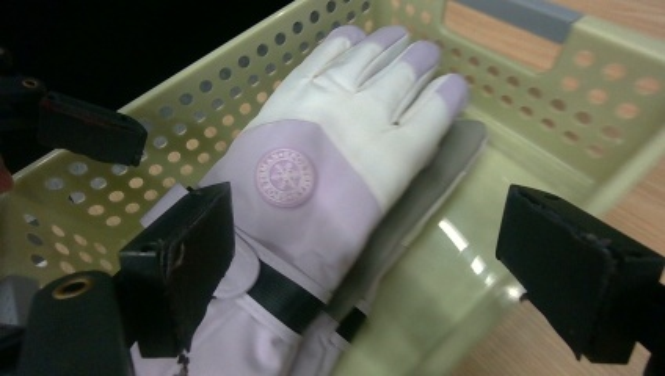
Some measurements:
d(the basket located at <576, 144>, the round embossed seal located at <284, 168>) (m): 0.172
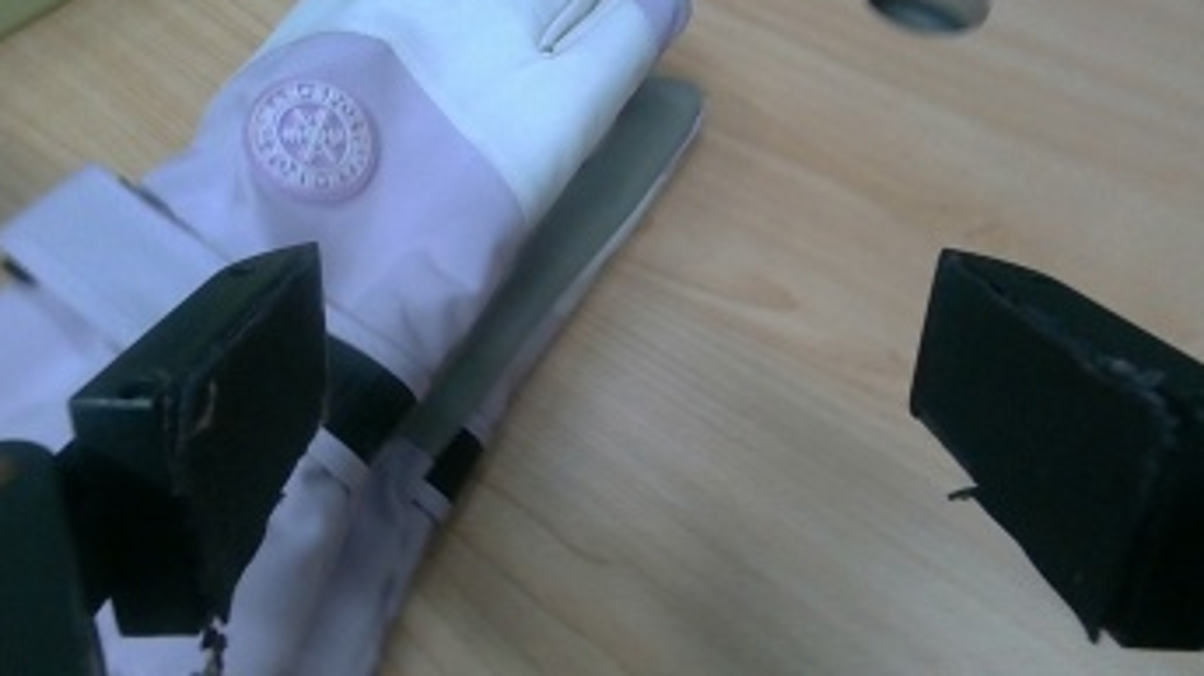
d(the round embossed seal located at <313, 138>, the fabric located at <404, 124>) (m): 0.022
